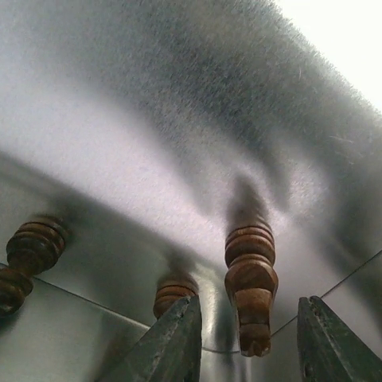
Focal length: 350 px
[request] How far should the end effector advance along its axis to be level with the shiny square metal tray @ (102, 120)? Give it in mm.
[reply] 24 millimetres more.
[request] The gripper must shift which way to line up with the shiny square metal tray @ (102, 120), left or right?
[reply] Left, I think.
